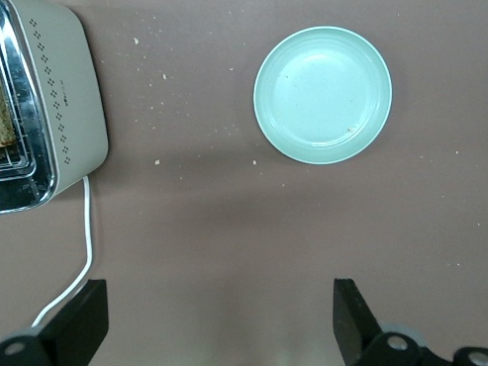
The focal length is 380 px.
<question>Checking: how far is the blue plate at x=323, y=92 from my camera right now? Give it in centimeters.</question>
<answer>That's 56.7 cm.</answer>
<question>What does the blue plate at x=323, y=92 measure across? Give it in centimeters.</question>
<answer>Approximately 19.8 cm.</answer>
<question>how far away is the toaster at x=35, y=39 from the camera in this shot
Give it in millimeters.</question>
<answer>Somewhere near 415 mm.</answer>
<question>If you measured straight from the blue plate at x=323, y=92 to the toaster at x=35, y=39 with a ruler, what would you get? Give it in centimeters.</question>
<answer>Looks like 37.8 cm.</answer>
